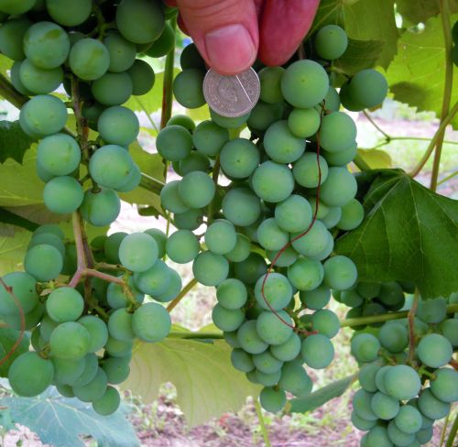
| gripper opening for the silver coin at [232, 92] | 1.7 centimeters |
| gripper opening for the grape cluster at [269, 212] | 6.3 centimeters |
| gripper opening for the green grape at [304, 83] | 1.5 centimeters |
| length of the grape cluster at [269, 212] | 11.2 centimeters |
